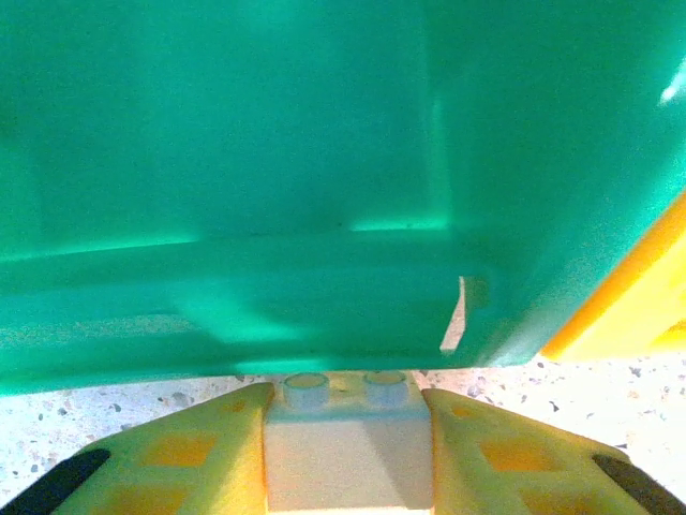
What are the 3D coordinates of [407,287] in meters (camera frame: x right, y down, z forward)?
(0.009, 0.004, 0.060)

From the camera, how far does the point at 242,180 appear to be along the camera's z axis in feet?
0.333

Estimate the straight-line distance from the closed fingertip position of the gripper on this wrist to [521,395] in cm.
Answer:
4.8

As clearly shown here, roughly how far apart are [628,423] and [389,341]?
85 millimetres

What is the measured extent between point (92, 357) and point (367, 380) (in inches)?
1.91

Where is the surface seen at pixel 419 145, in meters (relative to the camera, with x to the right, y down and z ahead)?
(0.018, -0.027, 0.100)

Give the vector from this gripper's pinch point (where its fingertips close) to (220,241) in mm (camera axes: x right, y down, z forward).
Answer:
(-29, -38, 2)

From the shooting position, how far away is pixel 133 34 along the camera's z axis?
98mm

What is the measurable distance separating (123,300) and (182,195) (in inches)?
1.84

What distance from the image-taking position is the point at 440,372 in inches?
4.26

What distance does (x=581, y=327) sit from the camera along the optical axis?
0.205ft

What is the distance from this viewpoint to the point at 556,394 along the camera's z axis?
4.28 inches

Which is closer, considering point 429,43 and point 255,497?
point 255,497

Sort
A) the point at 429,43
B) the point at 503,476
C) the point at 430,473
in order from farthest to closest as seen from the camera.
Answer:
the point at 429,43 → the point at 430,473 → the point at 503,476

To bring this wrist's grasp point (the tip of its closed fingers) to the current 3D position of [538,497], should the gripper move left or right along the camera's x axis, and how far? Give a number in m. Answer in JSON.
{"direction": "right", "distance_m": 0.025}

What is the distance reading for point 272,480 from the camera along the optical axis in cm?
7.7

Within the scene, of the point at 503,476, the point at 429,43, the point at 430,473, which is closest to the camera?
the point at 503,476

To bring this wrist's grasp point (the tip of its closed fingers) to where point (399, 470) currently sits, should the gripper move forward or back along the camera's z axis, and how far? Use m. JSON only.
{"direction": "back", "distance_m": 0.017}

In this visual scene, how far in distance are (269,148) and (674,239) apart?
0.081m

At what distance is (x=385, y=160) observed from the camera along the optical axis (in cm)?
10.0

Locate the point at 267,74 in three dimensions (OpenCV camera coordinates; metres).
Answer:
(-0.018, -0.043, 0.099)

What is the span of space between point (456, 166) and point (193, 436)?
0.240 ft

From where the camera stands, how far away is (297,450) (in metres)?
0.076

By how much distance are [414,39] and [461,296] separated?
0.068 meters

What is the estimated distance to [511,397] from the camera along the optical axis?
0.357 ft

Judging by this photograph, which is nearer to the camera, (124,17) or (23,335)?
(23,335)

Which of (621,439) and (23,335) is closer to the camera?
(23,335)
